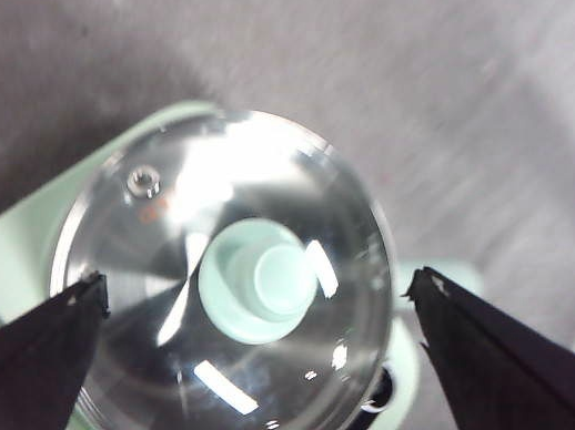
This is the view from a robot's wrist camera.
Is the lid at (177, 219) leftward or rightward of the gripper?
Hmm, left.

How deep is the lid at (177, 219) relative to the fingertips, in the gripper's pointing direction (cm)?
Close to 8.5 centimeters.

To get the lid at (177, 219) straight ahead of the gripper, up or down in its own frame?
You'd move down.

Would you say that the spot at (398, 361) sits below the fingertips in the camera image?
Yes.

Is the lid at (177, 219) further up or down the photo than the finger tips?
The lid at (177, 219) is further up in the photo.

